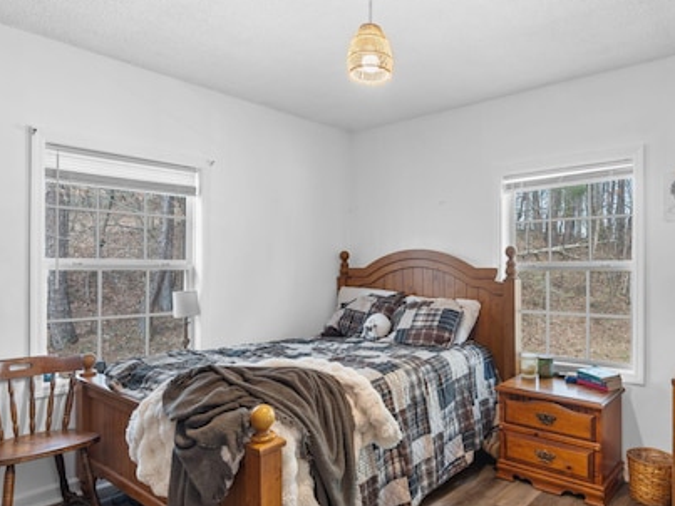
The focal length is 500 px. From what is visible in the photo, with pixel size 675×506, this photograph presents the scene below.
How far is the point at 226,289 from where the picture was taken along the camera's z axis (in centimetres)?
374

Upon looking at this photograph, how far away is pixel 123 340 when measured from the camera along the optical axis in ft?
11.0

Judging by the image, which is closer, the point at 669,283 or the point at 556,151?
the point at 669,283

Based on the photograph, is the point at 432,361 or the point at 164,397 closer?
the point at 164,397

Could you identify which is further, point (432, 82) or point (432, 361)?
point (432, 82)

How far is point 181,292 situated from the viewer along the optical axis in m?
3.30

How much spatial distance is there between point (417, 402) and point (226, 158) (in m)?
2.25

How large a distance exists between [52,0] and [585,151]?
3009 mm

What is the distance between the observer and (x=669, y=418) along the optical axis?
2.66 metres

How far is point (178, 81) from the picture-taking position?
3578 mm

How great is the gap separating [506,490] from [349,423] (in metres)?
1.35

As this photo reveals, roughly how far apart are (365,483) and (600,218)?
222 centimetres

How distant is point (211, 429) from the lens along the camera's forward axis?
70.3 inches

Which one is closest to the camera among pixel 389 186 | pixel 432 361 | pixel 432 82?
pixel 432 361

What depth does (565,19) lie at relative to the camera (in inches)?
96.2

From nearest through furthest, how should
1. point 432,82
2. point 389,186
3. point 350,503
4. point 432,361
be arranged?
point 350,503, point 432,361, point 432,82, point 389,186

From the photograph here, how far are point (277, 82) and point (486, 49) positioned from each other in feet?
4.70

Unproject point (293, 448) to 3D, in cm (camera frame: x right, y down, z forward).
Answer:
(-15, 73, 186)

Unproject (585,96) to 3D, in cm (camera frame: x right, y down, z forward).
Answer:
(163, -102, 311)

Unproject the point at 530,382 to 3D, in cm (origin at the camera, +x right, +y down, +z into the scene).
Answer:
(121, 81, 294)

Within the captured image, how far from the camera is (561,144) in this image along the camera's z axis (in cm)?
321

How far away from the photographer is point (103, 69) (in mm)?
3265

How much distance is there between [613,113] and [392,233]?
75.9 inches
